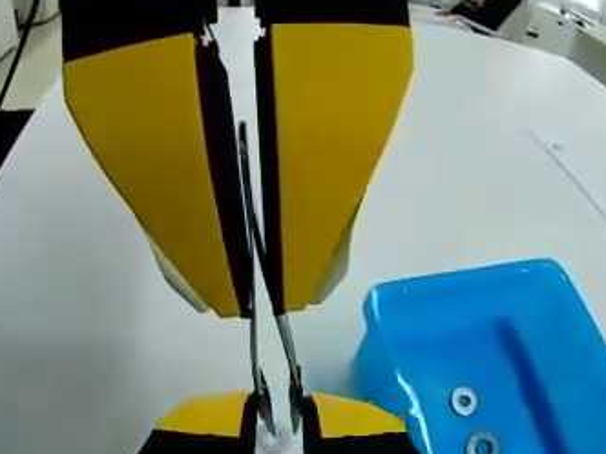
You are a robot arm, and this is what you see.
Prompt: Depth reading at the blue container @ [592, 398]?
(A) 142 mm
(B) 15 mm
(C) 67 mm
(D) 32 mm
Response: (A)

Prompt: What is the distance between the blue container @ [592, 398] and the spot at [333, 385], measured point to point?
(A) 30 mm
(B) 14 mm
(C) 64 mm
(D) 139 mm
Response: (D)

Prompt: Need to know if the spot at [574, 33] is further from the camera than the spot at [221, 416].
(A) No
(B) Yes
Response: (B)

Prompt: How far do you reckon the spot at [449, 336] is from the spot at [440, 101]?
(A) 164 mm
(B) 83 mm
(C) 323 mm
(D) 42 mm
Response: (C)

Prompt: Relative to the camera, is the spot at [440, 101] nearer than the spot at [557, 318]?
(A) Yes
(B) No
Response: (B)

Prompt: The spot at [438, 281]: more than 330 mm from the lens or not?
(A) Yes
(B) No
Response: (B)

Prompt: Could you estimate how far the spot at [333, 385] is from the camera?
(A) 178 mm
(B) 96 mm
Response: (A)

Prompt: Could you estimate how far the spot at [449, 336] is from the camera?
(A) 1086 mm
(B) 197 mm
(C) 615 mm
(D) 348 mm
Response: (B)

